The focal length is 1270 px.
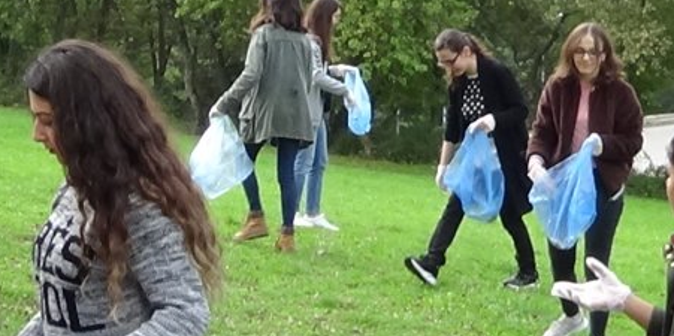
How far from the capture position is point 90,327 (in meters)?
2.81

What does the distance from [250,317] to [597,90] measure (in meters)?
2.29

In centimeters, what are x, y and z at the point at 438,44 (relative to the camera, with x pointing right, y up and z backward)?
(60, 74, -751)

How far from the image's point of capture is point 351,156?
30.4 m

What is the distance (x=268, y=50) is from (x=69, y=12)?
89.4 ft

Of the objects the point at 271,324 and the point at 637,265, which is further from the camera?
the point at 637,265

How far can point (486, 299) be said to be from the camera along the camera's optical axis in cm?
780

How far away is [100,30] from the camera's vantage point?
34562 mm

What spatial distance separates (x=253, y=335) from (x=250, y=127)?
6.24 ft

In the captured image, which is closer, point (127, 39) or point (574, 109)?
point (574, 109)

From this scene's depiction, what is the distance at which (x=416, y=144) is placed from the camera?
3092cm

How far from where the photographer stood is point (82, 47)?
2816mm

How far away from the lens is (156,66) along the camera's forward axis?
35625 mm

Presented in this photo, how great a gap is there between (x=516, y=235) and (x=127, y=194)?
5.51 m

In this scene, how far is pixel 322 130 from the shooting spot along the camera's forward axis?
918cm

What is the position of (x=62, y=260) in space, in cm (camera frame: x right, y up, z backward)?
(-60, -20, -277)

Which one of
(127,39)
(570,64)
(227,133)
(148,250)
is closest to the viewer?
(148,250)

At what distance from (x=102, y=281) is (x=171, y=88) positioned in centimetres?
3277

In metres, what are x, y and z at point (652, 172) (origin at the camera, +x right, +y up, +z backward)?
(7.23, -0.10, -28.88)

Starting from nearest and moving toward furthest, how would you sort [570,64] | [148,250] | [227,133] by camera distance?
1. [148,250]
2. [570,64]
3. [227,133]

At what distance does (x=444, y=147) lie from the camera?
8112 millimetres

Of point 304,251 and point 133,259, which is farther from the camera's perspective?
point 304,251

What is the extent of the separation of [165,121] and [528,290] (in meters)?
5.66
